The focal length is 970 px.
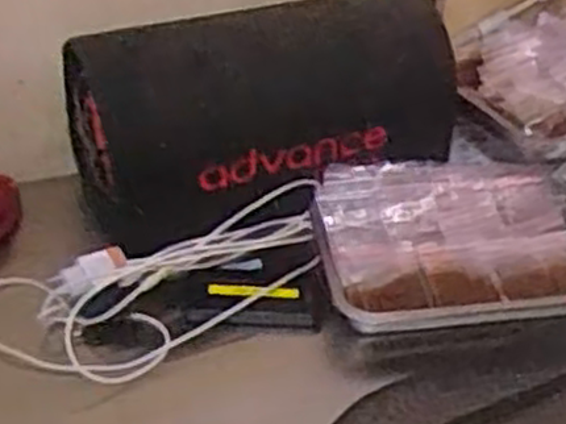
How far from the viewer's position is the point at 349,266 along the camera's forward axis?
1009mm

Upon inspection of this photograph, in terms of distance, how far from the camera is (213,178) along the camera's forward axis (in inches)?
40.27

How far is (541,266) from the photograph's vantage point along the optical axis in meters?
1.011

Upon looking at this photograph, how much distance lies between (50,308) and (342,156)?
0.349 meters

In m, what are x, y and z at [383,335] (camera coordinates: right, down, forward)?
(0.100, 0.122, 0.966)

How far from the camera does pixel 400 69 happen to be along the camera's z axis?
117.9 cm

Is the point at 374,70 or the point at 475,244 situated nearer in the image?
the point at 475,244

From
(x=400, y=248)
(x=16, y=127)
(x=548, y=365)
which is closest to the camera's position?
(x=548, y=365)

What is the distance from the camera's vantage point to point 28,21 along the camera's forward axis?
1.117 metres

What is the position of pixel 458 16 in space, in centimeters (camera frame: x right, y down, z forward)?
(25.8, -28.7, 141.6)

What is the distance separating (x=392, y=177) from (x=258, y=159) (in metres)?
0.167

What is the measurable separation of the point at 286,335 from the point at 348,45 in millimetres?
383

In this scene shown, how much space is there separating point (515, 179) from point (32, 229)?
593 mm

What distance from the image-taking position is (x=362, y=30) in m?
1.166

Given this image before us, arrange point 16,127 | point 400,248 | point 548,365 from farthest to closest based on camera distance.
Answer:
point 16,127, point 400,248, point 548,365

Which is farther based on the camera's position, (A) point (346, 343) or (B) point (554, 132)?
(B) point (554, 132)

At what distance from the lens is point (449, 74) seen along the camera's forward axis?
45.93 inches

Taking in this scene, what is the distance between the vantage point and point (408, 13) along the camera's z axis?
115.4cm

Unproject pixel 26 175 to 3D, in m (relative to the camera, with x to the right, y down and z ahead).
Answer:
(-0.309, -0.044, 1.206)

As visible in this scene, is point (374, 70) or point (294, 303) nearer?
point (294, 303)

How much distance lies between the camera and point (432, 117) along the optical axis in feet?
3.901

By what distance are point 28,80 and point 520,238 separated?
0.588 meters

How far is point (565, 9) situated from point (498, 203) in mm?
447
